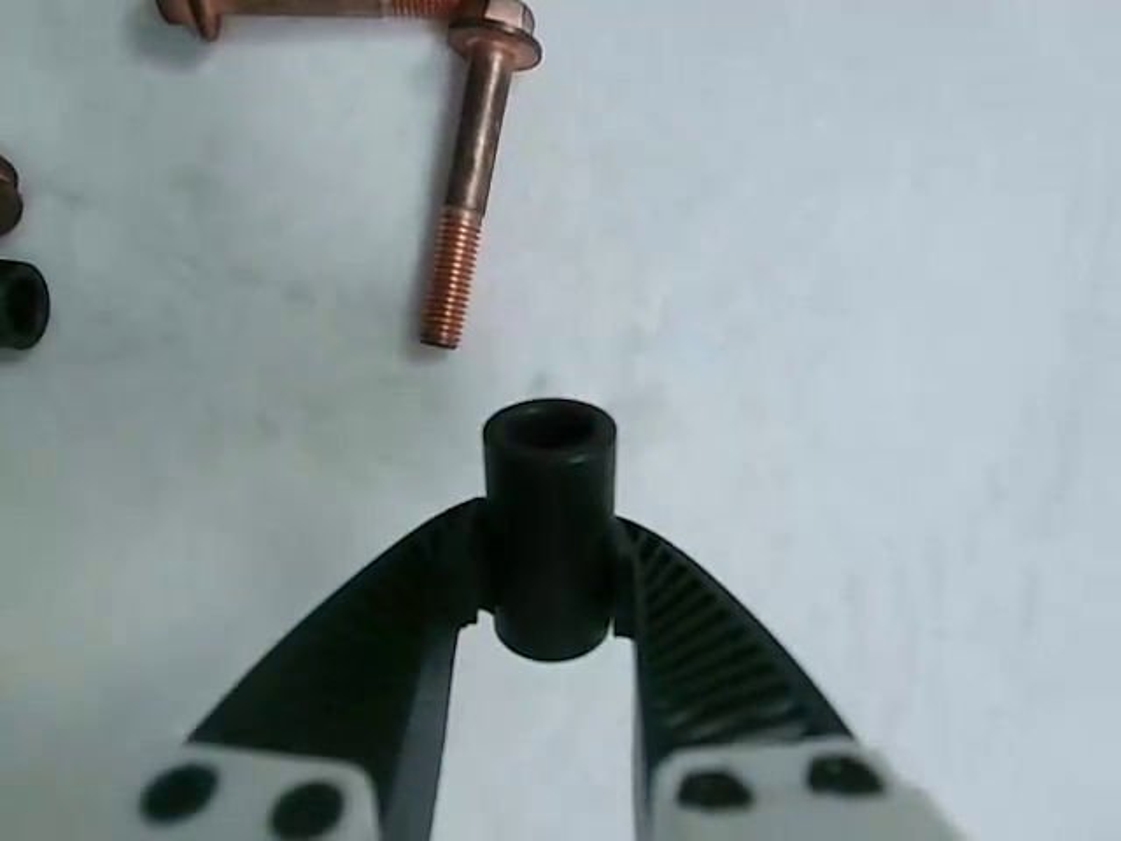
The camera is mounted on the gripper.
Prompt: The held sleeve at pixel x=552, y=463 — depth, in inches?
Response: The held sleeve at pixel x=552, y=463 sits about 4.5in away.

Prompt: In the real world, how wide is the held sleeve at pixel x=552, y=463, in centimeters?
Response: About 2.0cm.

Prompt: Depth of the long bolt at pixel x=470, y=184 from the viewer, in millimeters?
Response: 171mm.

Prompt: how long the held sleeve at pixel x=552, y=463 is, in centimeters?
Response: It measures roughly 4.3cm.

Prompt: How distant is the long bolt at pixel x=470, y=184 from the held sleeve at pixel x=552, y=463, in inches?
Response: Close to 3.3in.

